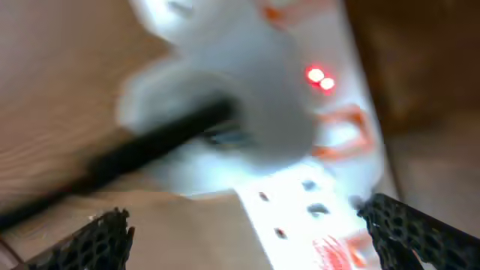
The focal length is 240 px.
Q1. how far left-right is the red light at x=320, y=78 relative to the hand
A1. Right 31 millimetres

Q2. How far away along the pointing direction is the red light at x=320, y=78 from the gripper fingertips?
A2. 19 millimetres

